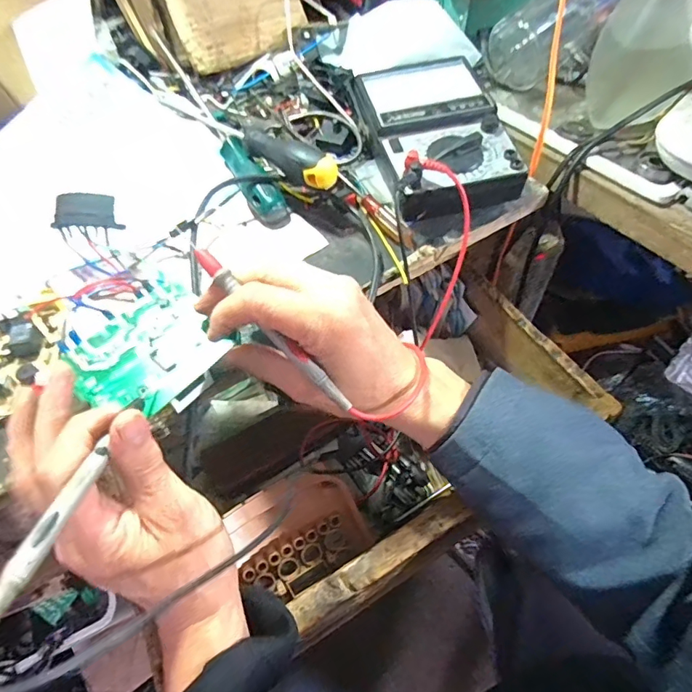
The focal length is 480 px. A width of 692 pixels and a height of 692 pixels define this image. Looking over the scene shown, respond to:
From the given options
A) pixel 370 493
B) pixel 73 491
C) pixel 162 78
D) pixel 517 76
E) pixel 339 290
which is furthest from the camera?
pixel 162 78

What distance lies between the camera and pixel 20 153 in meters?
0.452

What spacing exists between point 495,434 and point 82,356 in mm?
267

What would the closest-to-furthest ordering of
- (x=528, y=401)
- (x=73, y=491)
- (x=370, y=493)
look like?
(x=73, y=491) → (x=528, y=401) → (x=370, y=493)

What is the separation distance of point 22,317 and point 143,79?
328 mm

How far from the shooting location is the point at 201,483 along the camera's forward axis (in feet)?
1.490

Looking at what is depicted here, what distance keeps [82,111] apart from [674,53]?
1.772 feet

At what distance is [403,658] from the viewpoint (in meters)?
0.921

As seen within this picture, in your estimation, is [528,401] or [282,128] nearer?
[528,401]

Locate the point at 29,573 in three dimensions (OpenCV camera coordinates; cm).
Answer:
(-12.7, 9.1, 19.1)

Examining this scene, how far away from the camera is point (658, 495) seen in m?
0.309

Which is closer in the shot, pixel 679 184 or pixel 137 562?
pixel 137 562

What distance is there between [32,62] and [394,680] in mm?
1066

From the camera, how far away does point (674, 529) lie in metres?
0.298

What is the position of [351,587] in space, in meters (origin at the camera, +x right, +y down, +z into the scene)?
(0.004, 0.165, 0.326)

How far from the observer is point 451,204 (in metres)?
0.390

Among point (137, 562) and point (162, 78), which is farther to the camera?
point (162, 78)

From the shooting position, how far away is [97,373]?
0.970 ft

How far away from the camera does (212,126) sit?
449mm

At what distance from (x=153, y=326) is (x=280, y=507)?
18.9 cm

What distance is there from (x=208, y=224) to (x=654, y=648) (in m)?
0.448

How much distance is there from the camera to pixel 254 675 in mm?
261

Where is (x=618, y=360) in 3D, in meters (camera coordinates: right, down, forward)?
(0.423, 0.023, 0.741)
